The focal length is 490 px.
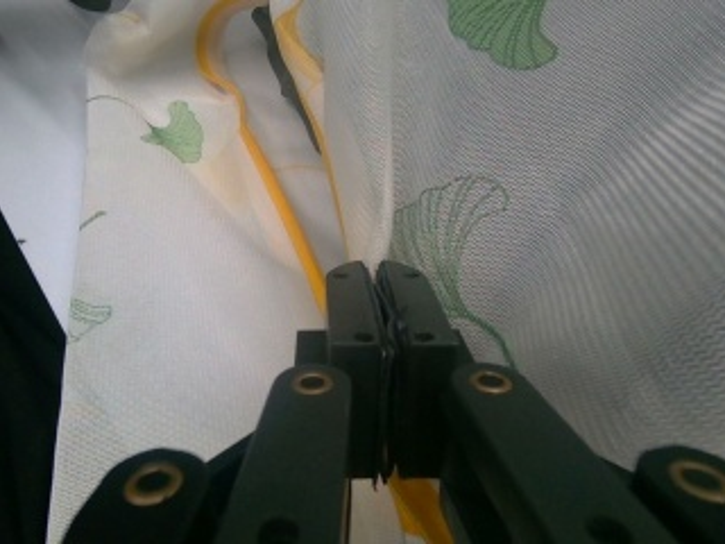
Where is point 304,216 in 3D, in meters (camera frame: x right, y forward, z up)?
(-0.023, 0.190, 0.021)

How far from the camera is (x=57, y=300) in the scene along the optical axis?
7.16 inches

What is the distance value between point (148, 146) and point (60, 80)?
103 mm

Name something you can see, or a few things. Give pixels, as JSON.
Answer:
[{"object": "cloth", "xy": [585, 227]}]

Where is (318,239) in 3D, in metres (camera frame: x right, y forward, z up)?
(-0.017, 0.185, 0.012)

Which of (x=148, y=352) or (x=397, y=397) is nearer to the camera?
(x=397, y=397)

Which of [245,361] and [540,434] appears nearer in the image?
[540,434]

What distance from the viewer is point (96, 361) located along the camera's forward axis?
162 mm

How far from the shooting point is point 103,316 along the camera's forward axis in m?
0.171

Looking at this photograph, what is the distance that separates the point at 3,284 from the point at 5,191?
0.321 ft

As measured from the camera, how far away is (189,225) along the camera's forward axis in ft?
0.621

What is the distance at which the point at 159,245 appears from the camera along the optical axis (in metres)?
0.185

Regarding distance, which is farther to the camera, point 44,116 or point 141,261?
point 44,116

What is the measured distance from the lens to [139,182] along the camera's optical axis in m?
0.201

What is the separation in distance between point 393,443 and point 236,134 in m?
0.168

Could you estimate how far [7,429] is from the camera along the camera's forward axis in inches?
9.43

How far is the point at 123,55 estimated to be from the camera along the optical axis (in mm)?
224

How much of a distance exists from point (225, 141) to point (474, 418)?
181mm
